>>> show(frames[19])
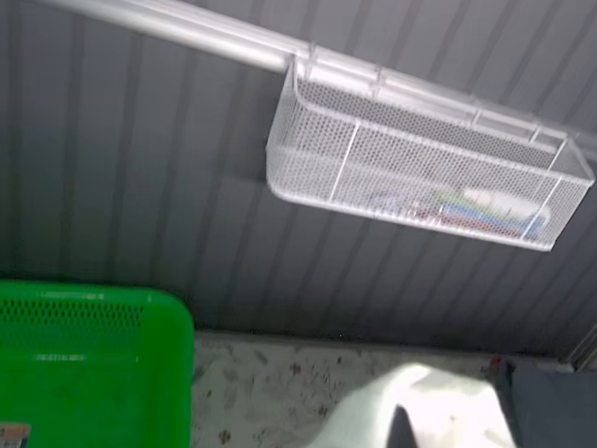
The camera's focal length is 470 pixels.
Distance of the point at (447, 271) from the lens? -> 0.796 m, roughly.
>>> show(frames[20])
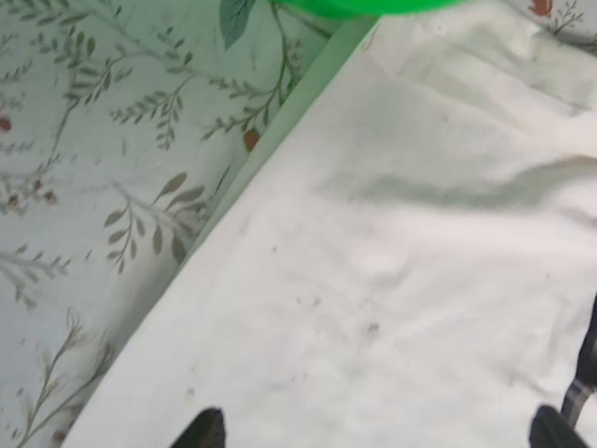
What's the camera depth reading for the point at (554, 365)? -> Depth: 0.230 m.
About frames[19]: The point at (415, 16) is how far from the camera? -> Looks like 0.523 m.
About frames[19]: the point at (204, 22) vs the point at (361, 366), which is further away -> I think the point at (361, 366).
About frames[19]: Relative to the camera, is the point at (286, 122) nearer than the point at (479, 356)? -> yes
